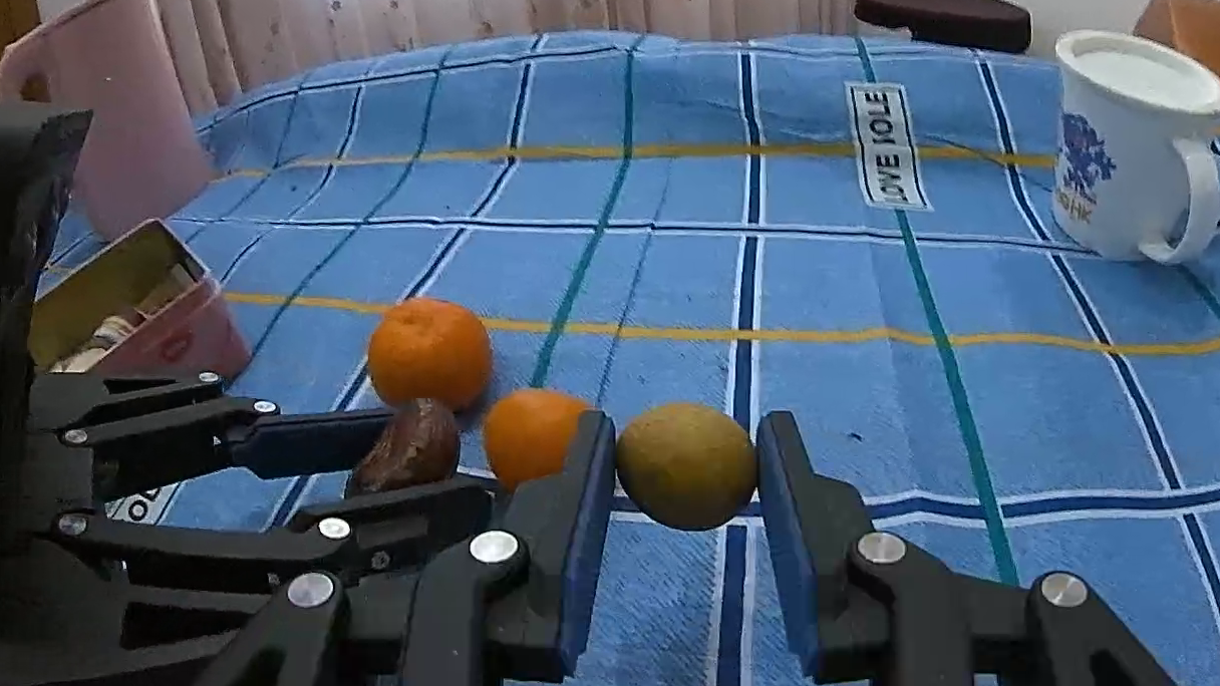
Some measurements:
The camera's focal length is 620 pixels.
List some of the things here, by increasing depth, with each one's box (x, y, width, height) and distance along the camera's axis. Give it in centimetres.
1. orange fruit: [484, 388, 108, 103], 16.5 cm
2. orange fruit: [367, 298, 125, 112], 19.7 cm

